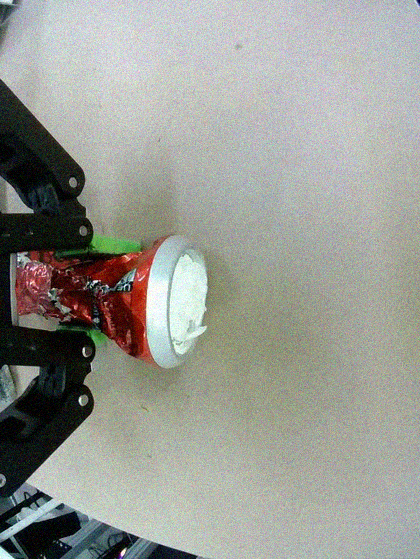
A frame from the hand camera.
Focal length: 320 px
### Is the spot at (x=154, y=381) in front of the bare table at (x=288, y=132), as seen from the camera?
Nope

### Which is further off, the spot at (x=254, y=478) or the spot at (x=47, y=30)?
The spot at (x=47, y=30)

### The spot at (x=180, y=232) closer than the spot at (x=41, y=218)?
Nope

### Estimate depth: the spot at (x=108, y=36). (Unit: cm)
15.7 cm

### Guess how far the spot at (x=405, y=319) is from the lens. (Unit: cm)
11.1 cm

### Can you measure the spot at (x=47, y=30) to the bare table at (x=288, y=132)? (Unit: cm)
23.2 cm

